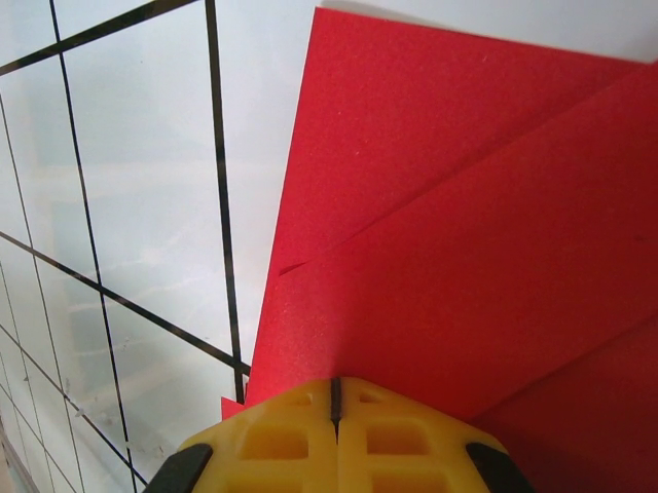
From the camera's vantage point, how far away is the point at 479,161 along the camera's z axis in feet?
0.202

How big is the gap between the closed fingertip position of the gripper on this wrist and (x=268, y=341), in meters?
0.024

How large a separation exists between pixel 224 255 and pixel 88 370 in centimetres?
16.3

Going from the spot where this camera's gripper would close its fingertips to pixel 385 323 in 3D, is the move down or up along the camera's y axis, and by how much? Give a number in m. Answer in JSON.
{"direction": "up", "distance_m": 0.020}

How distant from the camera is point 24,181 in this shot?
0.740 ft

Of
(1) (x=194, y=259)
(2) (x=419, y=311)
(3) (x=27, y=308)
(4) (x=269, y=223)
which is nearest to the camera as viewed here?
(2) (x=419, y=311)

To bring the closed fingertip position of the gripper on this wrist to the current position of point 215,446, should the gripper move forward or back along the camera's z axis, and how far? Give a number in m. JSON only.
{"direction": "back", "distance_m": 0.030}

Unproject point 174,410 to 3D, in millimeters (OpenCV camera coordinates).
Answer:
(-61, 63, 158)

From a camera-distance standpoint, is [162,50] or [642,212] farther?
[162,50]

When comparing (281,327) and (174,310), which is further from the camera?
(174,310)

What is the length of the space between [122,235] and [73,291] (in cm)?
8.1

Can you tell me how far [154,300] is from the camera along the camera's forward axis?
0.149 meters

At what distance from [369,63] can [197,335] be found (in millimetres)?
100

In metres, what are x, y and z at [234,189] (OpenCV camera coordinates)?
(-0.024, -0.016, 0.104)

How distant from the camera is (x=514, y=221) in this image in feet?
0.198

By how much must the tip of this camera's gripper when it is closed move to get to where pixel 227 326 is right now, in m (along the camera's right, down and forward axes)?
(-0.032, -0.012, 0.027)

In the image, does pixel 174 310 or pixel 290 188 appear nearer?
pixel 290 188

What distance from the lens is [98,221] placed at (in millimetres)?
167

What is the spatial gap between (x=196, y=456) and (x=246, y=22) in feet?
0.282

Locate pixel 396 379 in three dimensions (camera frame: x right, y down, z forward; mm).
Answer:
(14, 26, 81)

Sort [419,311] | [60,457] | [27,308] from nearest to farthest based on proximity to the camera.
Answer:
[419,311] → [27,308] → [60,457]

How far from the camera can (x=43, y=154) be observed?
194 millimetres

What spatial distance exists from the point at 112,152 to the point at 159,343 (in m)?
0.073

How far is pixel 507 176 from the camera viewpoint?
59 millimetres

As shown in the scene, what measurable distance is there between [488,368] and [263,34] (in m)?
0.080

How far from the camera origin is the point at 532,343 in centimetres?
6.3

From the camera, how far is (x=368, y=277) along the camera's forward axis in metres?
0.080
